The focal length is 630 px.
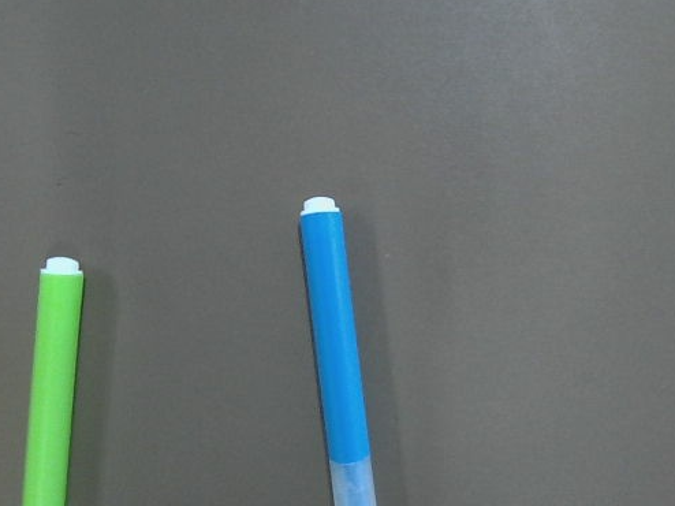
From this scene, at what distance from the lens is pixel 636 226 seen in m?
0.225

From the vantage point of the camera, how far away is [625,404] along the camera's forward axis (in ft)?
0.739

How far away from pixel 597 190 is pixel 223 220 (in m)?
0.138

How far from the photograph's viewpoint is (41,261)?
0.240 meters

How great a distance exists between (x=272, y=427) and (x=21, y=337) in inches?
3.93

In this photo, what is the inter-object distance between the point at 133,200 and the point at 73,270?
1.29 inches

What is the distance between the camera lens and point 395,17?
9.13 inches

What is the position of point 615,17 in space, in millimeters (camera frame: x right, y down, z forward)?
(102, -87, 226)

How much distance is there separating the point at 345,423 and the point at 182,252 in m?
0.086

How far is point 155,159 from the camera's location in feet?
0.779

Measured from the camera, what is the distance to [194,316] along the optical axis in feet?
0.774

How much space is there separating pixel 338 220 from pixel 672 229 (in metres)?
0.121

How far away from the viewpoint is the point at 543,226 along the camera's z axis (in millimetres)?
228

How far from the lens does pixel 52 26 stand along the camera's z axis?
9.49 inches

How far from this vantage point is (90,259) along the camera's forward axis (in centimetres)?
23.8

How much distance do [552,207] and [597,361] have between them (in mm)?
58

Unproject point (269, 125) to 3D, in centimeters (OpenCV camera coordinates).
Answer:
(-2.5, -4.8, 23.5)

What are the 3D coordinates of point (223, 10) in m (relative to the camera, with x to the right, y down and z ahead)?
(-0.043, -0.092, 0.236)
